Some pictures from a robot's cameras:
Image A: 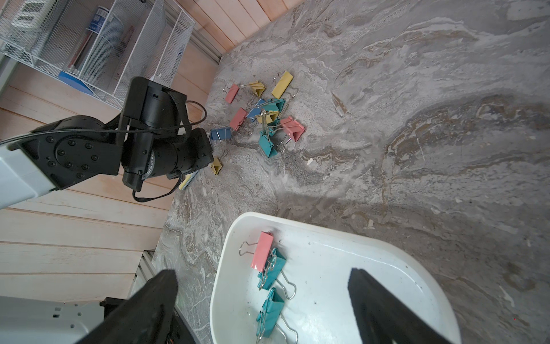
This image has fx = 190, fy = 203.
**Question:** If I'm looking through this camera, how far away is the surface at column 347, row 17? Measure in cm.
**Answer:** 34.8 cm

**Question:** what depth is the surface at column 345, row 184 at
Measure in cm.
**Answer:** 25.9 cm

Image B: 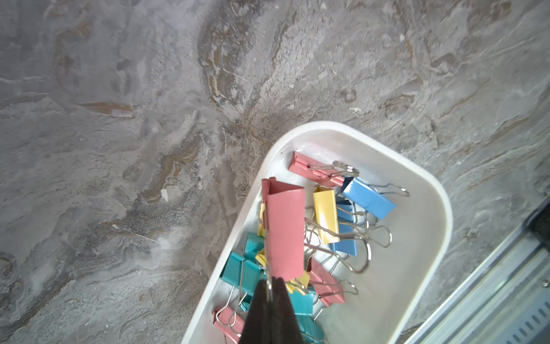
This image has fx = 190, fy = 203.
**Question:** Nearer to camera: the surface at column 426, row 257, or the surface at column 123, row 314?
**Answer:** the surface at column 426, row 257

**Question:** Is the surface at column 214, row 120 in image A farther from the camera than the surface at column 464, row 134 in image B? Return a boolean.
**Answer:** true

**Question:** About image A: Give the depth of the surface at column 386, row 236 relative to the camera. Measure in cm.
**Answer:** 21.1 cm

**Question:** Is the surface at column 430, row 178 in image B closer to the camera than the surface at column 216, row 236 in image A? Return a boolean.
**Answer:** true

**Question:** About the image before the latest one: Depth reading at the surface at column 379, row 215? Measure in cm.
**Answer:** 22.1 cm

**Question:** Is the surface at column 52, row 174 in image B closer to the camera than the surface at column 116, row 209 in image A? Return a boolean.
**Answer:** true

